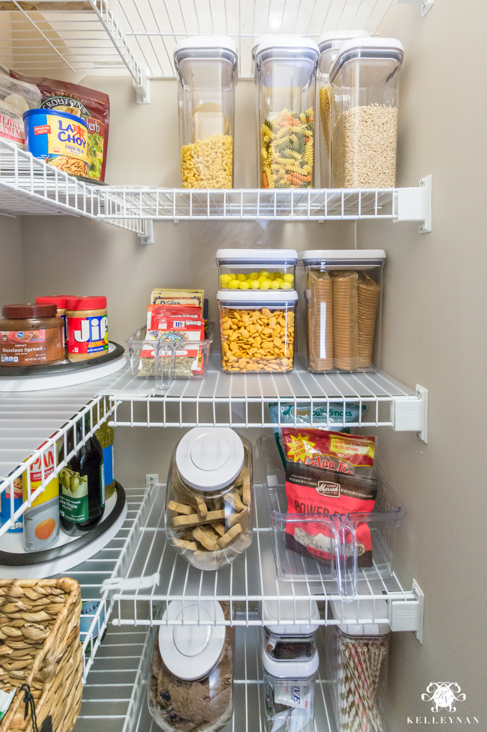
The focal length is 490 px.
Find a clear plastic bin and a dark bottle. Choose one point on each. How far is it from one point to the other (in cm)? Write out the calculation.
Clear plastic bin: at (333, 525), depth ≈ 74.3 cm
Dark bottle: at (81, 483), depth ≈ 79.8 cm
Offset across the image ≈ 40.0 cm
Depth offset = 79.8 − 74.3 = 5.5 cm
Straight-line distance = √(offset across the image² + depth offset²) = √(40.0² + 5.5²) = 40.4 cm
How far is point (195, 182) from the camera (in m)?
0.764
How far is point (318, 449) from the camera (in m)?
0.817
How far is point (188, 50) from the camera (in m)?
0.755
